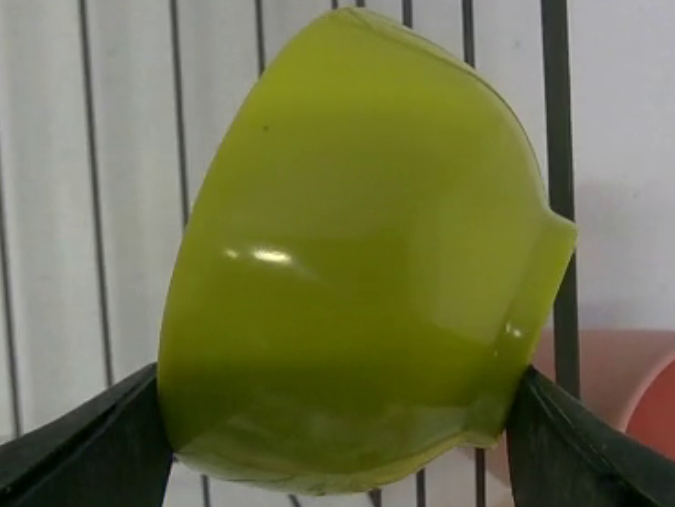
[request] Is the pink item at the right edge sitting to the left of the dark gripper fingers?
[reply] No, it's on the right side.
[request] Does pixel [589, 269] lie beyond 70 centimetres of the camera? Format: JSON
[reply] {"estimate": false}
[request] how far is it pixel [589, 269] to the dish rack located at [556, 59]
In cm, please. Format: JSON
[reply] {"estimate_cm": 17.0}
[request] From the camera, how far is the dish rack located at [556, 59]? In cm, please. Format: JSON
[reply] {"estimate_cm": 21.0}
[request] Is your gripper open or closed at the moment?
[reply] It is partly open, with its fingers apart on either side of an object.
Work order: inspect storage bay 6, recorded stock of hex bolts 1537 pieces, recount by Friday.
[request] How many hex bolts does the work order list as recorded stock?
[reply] 1537 pieces
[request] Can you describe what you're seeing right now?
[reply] A shiny yellow-green piece of dishware, like a cup or bowl, is between two dark gripper fingers above a rack of dark wires, with a pink item at the right edge.
